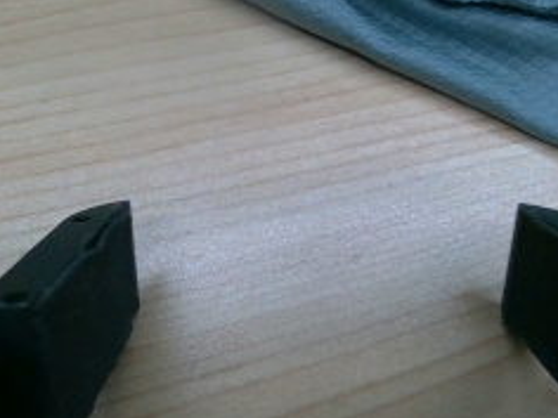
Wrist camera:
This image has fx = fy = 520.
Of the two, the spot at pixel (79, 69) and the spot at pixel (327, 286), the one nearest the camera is the spot at pixel (327, 286).
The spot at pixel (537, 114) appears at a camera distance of 12.3 centimeters.
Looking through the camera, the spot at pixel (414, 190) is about 11.6 centimeters away.
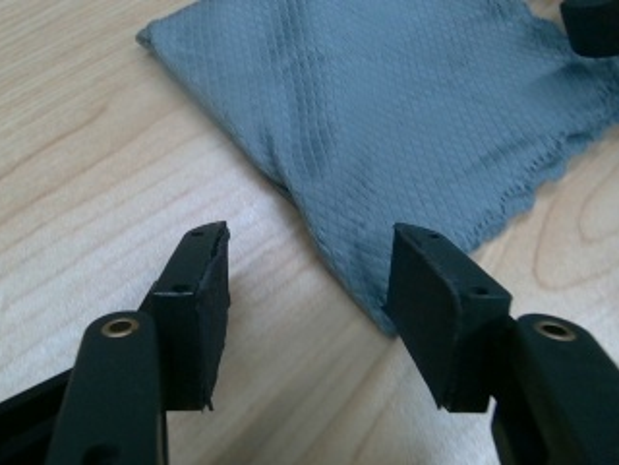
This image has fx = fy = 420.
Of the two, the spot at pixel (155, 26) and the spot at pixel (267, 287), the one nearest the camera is the spot at pixel (267, 287).
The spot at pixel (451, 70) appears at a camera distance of 14.8 centimeters.
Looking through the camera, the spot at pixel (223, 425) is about 9.8 centimeters away.
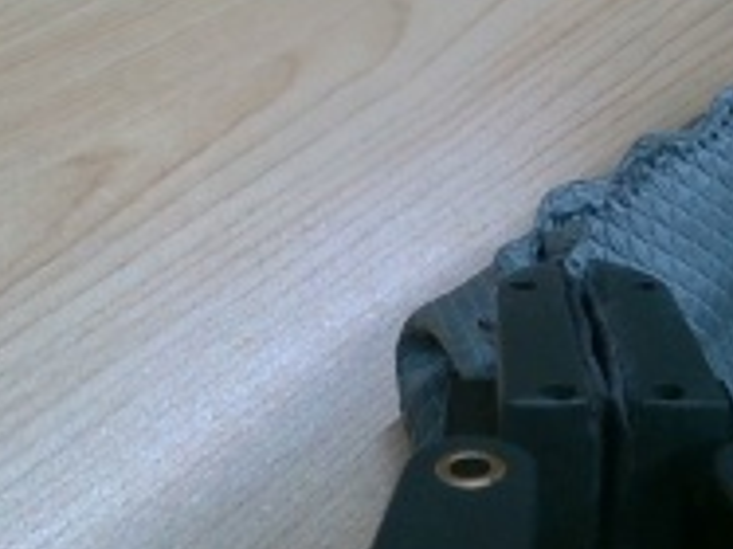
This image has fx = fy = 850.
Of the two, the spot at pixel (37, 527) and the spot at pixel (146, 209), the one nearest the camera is the spot at pixel (37, 527).
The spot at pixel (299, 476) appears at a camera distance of 14.9 centimeters.
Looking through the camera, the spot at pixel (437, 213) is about 18.1 centimeters away.
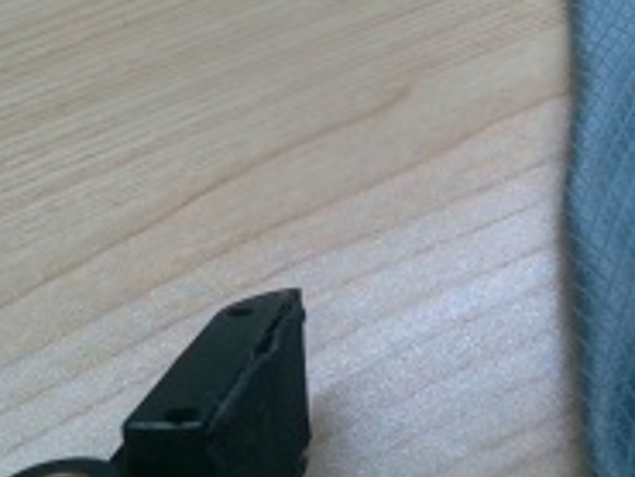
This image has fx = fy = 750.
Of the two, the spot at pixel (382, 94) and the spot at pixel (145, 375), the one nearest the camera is the spot at pixel (145, 375).
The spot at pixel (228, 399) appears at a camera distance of 7.2 centimeters.
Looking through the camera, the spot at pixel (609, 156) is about 12.7 centimeters away.
